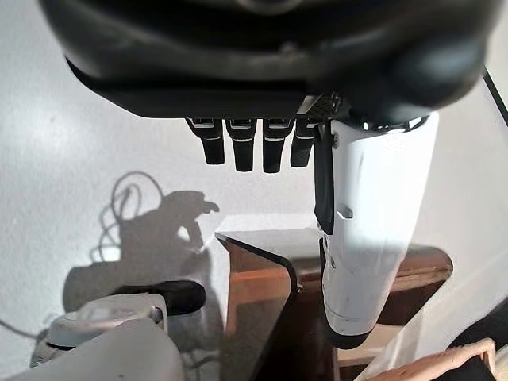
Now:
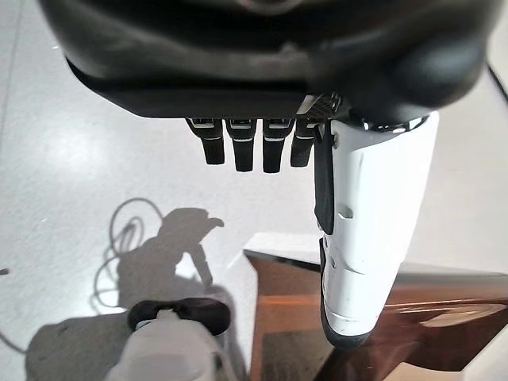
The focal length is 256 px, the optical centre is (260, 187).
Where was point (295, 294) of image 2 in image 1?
[266, 268]
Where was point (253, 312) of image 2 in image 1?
[227, 287]
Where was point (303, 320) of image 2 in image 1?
[274, 290]
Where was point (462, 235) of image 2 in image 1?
[426, 202]
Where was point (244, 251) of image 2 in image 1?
[216, 234]
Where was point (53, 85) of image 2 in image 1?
[5, 79]
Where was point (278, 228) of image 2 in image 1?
[248, 209]
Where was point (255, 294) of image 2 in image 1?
[227, 272]
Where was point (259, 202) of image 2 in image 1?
[230, 186]
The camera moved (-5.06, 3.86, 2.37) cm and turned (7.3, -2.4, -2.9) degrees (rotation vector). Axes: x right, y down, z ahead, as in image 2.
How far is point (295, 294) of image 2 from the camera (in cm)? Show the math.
In image 1: (266, 268)
Lens distortion: small
Without the rotation = (266, 268) rotated by (-7.3, 2.4, 2.9) degrees = (272, 306)
Parallax in x = 272 - 295 = -23 px
Pixels from centre = 272 - 260 = 12 px
Depth = (focal length * move right - pixels from centre * move ahead) / parallax = (256 * (-5.06) - 12 * 2.37) / (-23) = (-1295.36 - 28.44) / (-23) = -1323.8 / (-23) = 57.6 cm
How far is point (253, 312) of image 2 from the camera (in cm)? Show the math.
In image 1: (227, 287)
Lens distortion: small
Without the rotation = (227, 287) rotated by (-7.3, 2.4, 2.9) degrees = (230, 324)
Parallax in x = 230 - 253 = -23 px
Pixels from centre = 230 - 260 = -30 px
Depth = (focal length * move right - pixels from centre * move ahead) / parallax = (256 * (-5.06) - (-30) * 2.37) / (-23) = (-1295.36 - (-71.1)) / (-23) = -1224.26 / (-23) = 53.2 cm
